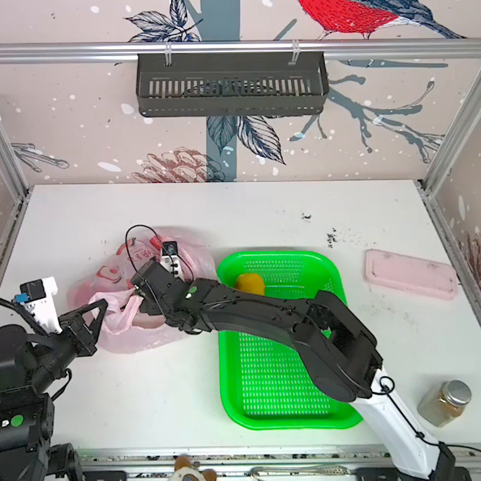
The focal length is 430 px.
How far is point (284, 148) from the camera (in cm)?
122.0
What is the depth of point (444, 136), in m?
1.174
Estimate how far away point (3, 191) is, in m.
1.236
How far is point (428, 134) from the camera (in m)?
1.173
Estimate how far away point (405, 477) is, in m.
0.662
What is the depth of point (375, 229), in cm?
114.7
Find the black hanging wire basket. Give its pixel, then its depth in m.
(169, 84), 0.974 m
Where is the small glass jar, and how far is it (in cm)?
(449, 403), 75.3 cm
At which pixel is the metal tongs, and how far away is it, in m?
(254, 473), 0.770 m
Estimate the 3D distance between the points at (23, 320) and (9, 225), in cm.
67.0
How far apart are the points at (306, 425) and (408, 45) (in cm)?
82.6
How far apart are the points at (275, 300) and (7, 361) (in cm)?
37.1
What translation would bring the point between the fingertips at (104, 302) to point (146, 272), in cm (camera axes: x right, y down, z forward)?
7.7, -5.6, -1.8
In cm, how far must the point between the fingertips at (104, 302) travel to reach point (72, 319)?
10.2
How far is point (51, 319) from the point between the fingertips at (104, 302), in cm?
10.7
